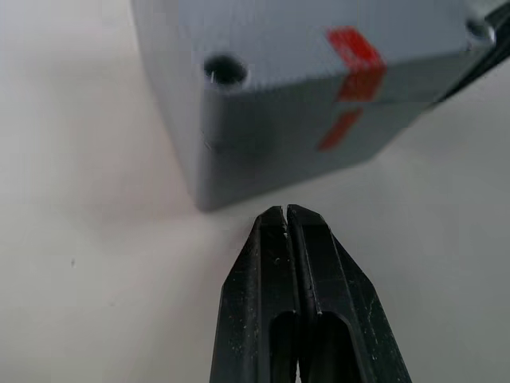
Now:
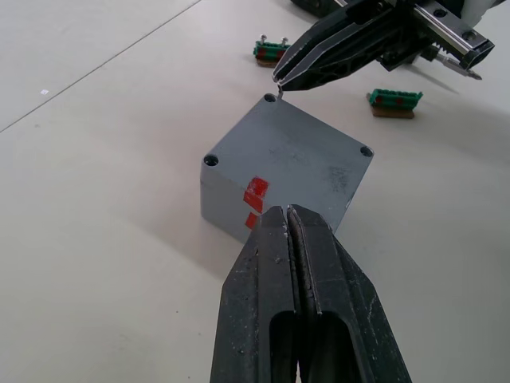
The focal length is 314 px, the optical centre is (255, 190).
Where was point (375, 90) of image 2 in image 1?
out of view
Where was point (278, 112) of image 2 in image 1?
out of view
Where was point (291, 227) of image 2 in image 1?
on the gripper
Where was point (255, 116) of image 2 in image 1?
out of view
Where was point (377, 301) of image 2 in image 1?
on the gripper
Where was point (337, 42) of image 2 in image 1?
out of view
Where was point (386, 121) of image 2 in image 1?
out of view
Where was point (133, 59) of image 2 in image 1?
out of view
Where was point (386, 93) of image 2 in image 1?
out of view
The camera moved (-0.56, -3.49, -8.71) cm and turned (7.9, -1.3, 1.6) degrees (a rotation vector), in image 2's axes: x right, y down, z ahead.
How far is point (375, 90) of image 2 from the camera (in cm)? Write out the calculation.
Match in image 1: out of view, so can't triangulate
Depth by eye ≈ 29.4 cm
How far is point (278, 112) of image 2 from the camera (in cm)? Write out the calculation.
Match in image 1: out of view, so can't triangulate
Depth by eye ≈ 19.1 cm
